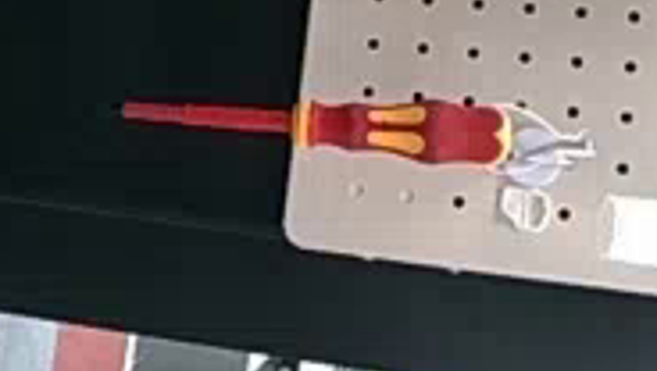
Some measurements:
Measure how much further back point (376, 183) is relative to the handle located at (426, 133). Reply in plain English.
Something like 99mm.

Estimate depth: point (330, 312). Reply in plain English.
The camera is 487mm from point (330, 312).

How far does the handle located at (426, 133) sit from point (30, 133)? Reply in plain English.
Just about 294mm.

